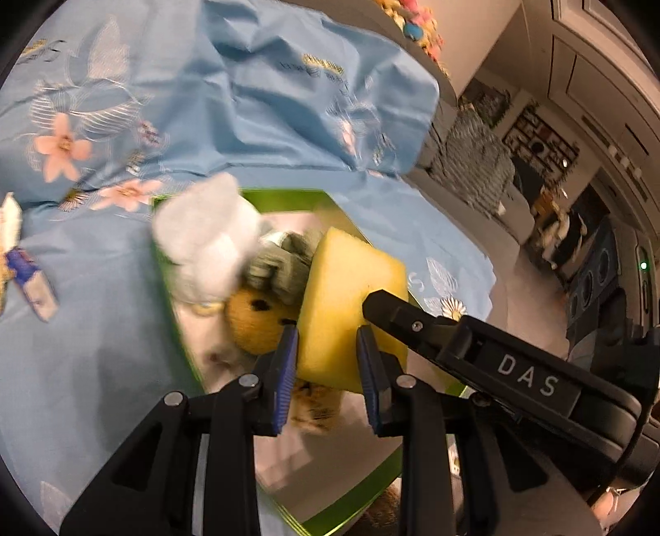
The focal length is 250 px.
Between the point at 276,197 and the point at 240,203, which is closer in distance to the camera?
the point at 240,203

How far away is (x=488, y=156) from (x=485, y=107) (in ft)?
10.885

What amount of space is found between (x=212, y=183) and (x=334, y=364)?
0.145 m

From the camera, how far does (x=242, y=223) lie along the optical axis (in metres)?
0.190

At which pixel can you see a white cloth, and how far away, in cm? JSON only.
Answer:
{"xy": [202, 243], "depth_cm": 16.5}

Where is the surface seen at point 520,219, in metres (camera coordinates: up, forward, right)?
(0.256, 1.005, 0.968)

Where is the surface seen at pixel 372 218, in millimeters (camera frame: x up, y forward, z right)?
(93, 441, 75)

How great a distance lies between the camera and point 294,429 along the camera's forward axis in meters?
0.171

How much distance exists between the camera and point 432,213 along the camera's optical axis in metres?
0.613

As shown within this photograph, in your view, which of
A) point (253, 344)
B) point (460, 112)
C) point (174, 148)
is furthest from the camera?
point (460, 112)

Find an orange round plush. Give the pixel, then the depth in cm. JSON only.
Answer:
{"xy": [252, 321], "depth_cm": 18.2}

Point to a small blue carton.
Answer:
[33,280]

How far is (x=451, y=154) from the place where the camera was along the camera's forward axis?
3.180 feet

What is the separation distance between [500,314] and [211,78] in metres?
0.743

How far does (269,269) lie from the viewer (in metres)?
0.185

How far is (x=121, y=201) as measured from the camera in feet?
0.755

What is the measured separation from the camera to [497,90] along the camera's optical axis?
2.654 m

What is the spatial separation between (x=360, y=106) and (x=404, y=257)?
0.353 metres

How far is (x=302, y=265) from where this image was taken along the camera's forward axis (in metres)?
0.186

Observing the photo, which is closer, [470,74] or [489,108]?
[470,74]

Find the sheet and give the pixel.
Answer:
(103, 371)
